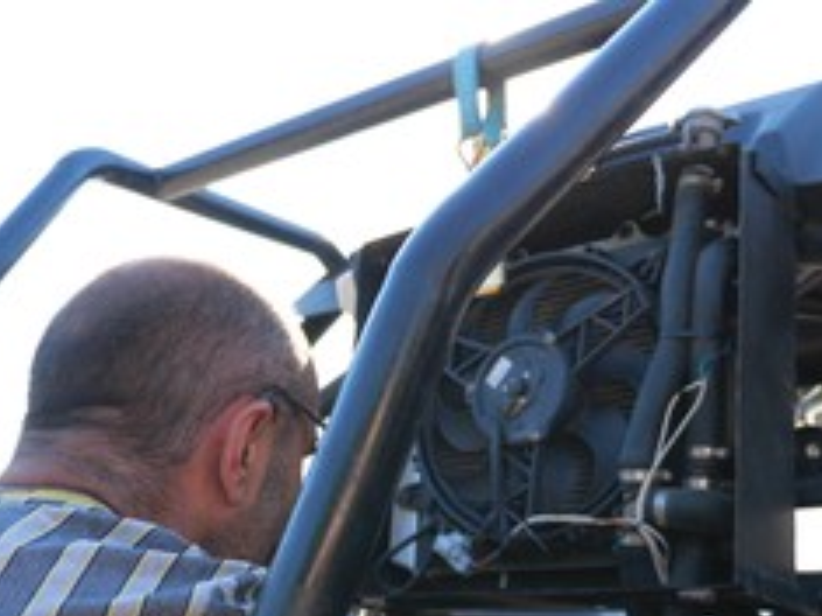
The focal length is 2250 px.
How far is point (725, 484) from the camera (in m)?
1.68
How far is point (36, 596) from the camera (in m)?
1.33
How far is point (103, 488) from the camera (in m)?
1.47
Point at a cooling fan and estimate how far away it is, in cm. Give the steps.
Location: (540, 393)
Opposite edges: (470, 533), (610, 253)
Apparent size = sqrt((610 - 470)**2 + (533 - 253)**2) = 313 px
Actual size ~ 25.6 cm
Distance = focal length * actual size / apparent size = 2250 * 25.6 / 313 = 184.0 cm
